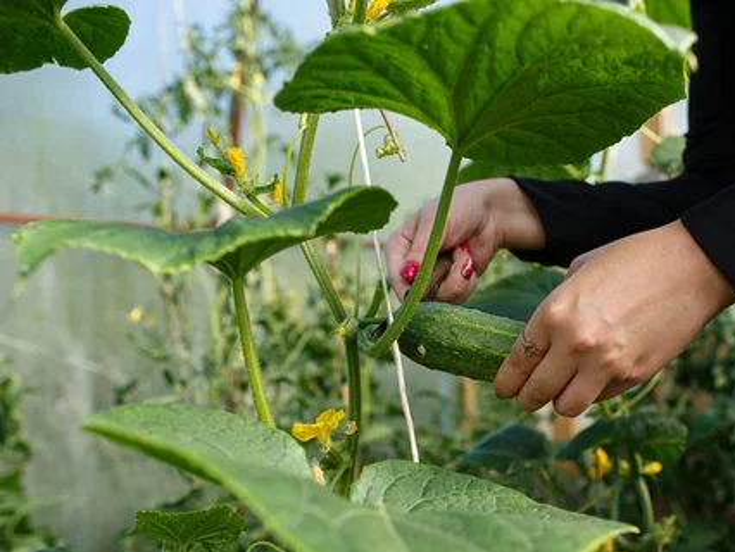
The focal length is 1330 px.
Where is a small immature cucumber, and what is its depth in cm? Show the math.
Position in the image: (459, 340)
Edge pixels: (402, 333), (511, 345)
Apparent span = sqrt((511 - 402)**2 + (345 - 333)**2) = 110 px
Real span ~ 6.3 cm
Depth = focal length * real span / apparent span = 1330 * 6.3 / 110 = 76.2 cm
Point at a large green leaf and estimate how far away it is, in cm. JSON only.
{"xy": [387, 525], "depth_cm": 53.3}
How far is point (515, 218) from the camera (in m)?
0.970
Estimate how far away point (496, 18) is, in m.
0.596
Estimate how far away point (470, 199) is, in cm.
92.2
